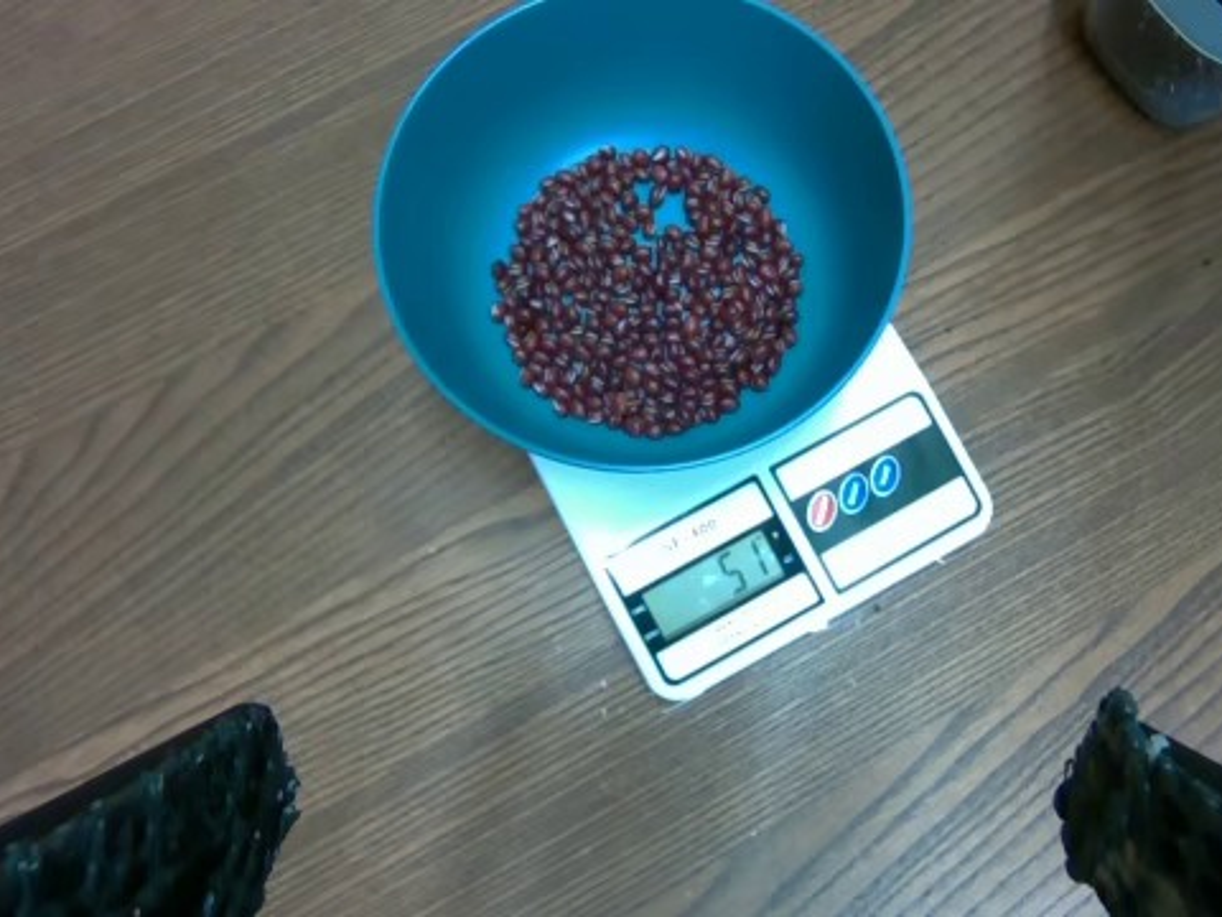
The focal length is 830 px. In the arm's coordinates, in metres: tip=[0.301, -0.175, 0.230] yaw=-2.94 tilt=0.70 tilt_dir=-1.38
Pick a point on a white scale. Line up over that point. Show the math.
White scale: pixel (744, 546)
Spot straight below the gripper: (683, 690)
Offset right in the image ≈ 0.023 m
Offset up in the image ≈ 0.053 m
Image right, in the arm's axes = (cos(yaw), sin(yaw)) = (cos(-2.94), sin(-2.94)) = (-0.980, -0.200)
Image up, in the arm's axes = (-sin(yaw), cos(yaw)) = (0.200, -0.980)
Move = offset right × image right + offset up × image up = 0.023 × (-0.980, -0.200) + 0.053 × (0.200, -0.980) = (-0.012, -0.057) m
Target = tip + move = (0.301, -0.175) + (-0.012, -0.057) = (0.289, -0.232) m
Length of the move = √((-0.012)² + (-0.057)²) = 0.058 m
Lined up before moving (within 0.02 m)? 0.058 ≥ 0.02, so no
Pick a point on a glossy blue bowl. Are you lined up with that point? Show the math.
Glossy blue bowl: pixel (703, 75)
Spot straight below the gripper: (683, 690)
Offset right in the image ≈ 0.005 m
Offset up in the image ≈ 0.220 m
Image right, in the arm's axes = (cos(yaw), sin(yaw)) = (cos(-2.94), sin(-2.94)) = (-0.980, -0.200)
Image up, in the arm's axes = (-sin(yaw), cos(yaw)) = (0.200, -0.980)
Move = offset right × image right + offset up × image up = 0.005 × (-0.980, -0.200) + 0.220 × (0.200, -0.980) = (0.039, -0.217) m
Target = tip + move = (0.301, -0.175) + (0.039, -0.217) = (0.340, -0.392) m
Length of the move = √(0.039² + (-0.217)²) = 0.220 m
Lined up (within 0.02 m)? 0.220 ≥ 0.02, so no
